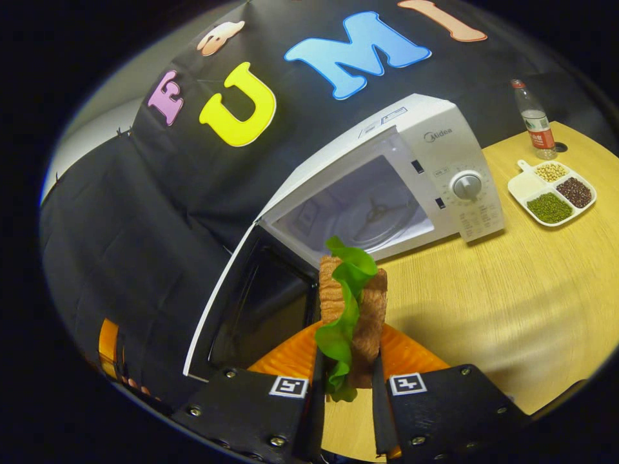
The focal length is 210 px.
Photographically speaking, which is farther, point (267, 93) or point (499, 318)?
point (267, 93)

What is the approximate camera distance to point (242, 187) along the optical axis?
77.8 centimetres

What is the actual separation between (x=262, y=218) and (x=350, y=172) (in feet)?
0.634

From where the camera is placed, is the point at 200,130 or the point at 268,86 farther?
the point at 200,130

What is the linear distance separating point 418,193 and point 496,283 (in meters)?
0.187

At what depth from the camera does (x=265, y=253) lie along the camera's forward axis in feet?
1.155

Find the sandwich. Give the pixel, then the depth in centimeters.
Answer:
[353, 309], 9.7 centimeters

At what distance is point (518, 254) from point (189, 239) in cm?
125.7

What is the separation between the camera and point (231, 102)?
1.782ft

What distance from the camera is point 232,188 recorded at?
0.791m

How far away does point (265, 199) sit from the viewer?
0.785m

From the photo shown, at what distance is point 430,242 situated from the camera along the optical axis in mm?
326

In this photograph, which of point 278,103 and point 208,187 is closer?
point 278,103

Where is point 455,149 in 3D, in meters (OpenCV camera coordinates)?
(0.157, -0.109, 0.171)

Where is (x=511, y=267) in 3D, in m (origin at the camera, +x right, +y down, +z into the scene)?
(0.275, 0.057, 0.178)

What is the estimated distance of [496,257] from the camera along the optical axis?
208 millimetres

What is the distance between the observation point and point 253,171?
28.09 inches

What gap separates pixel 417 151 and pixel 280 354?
244mm
